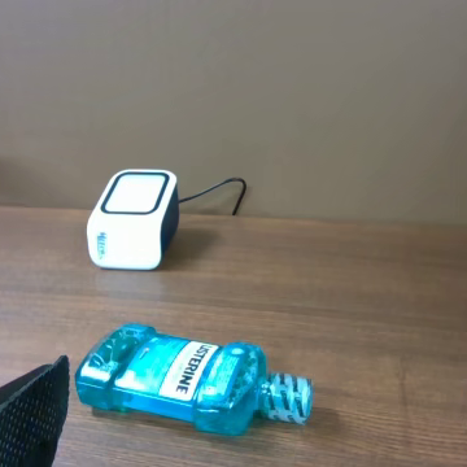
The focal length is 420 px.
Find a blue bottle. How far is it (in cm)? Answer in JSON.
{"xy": [193, 382], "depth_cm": 28.2}
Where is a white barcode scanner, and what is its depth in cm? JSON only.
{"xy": [134, 219], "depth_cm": 48.3}
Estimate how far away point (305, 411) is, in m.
0.28
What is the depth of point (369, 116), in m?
0.56
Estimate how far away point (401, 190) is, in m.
0.59
